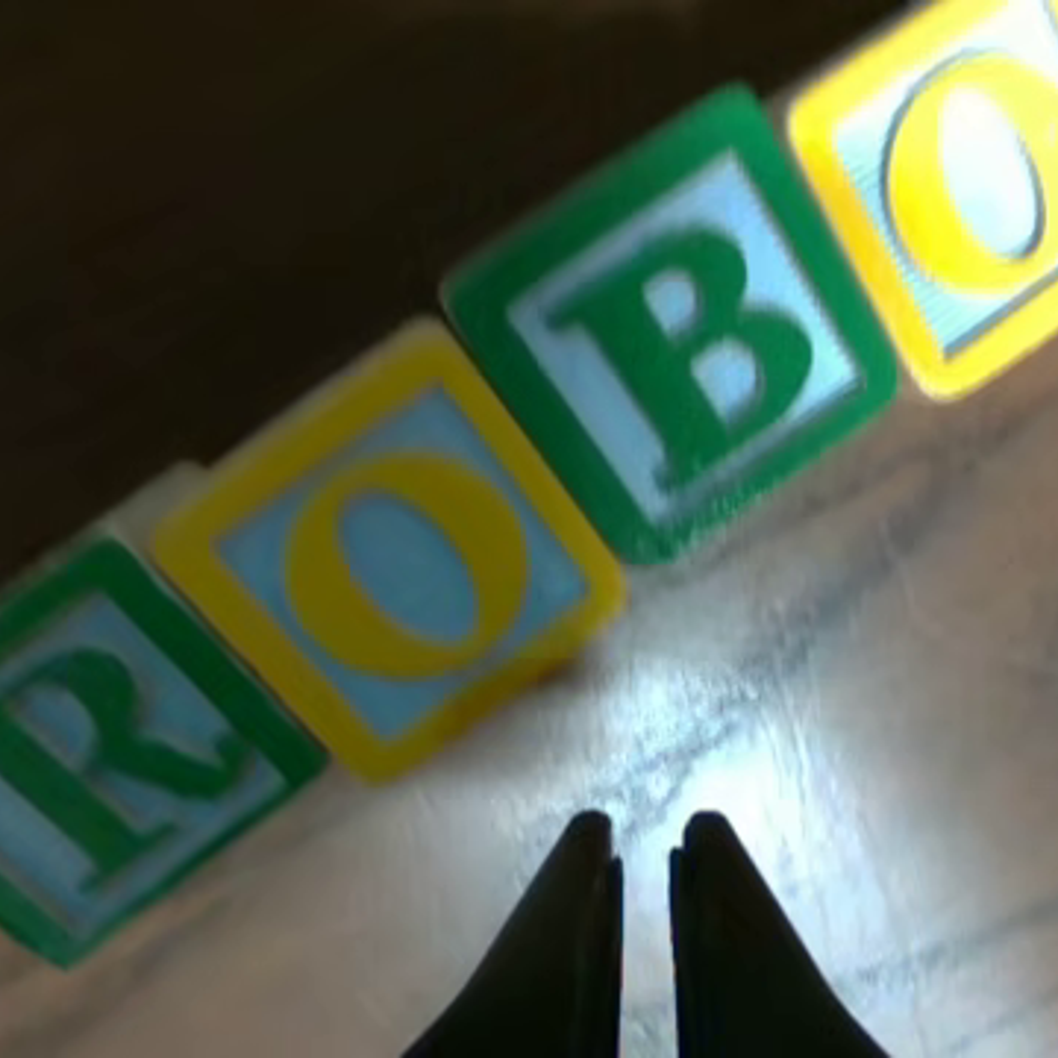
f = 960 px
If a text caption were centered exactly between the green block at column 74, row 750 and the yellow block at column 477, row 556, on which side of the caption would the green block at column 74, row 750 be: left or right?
left
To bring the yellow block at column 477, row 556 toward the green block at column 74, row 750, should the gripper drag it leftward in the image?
yes
